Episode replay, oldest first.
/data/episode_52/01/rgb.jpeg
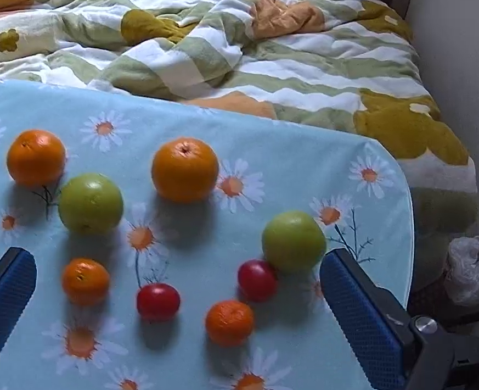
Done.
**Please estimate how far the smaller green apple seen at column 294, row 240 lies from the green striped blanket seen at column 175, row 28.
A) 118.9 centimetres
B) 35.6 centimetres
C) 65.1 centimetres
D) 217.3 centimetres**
C

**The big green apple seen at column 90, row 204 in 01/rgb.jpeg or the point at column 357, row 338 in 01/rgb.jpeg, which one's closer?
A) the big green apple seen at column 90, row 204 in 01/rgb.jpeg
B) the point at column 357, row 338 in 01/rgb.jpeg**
B

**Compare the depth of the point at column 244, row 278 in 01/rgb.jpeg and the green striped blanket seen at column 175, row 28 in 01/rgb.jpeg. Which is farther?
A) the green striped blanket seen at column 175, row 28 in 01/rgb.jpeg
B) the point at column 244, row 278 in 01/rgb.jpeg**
A

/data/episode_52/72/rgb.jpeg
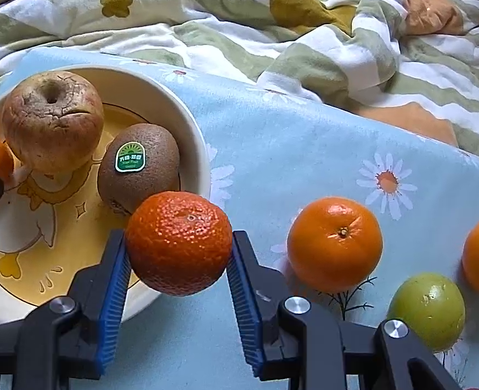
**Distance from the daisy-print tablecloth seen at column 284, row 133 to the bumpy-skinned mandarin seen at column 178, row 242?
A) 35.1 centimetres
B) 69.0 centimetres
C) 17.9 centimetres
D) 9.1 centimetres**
C

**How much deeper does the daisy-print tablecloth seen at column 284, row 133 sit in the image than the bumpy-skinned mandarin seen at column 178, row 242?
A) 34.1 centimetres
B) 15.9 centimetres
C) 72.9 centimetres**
B

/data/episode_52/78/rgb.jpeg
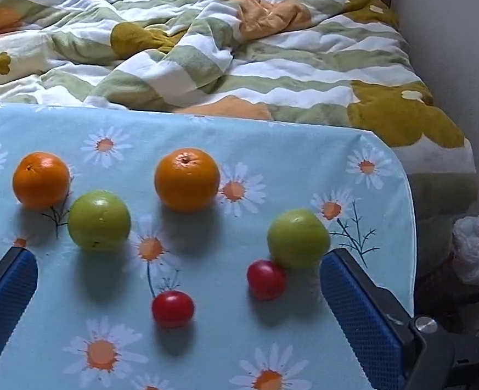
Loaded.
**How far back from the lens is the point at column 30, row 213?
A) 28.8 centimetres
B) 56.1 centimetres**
A

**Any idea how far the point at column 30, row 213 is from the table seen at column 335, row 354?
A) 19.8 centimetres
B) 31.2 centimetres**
B

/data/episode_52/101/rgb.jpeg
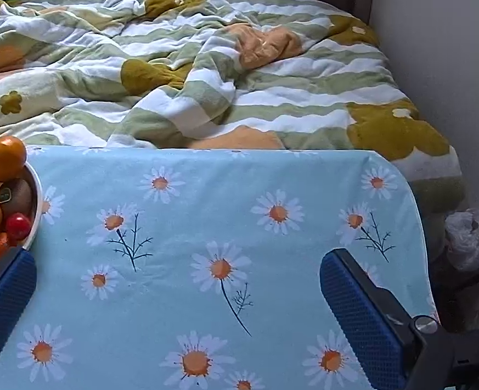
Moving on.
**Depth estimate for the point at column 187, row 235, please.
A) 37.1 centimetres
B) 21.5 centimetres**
A

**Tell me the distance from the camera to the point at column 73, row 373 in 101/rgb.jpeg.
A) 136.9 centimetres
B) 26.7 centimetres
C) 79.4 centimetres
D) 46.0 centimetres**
B

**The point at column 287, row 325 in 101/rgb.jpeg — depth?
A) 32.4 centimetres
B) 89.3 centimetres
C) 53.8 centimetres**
A

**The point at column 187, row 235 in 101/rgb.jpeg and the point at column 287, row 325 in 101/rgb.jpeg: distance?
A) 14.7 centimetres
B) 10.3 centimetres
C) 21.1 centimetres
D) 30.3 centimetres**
A

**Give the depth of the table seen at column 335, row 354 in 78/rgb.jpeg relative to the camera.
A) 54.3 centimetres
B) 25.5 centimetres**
B

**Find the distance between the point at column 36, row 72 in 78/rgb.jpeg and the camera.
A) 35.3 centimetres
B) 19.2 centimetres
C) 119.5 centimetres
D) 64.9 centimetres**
D

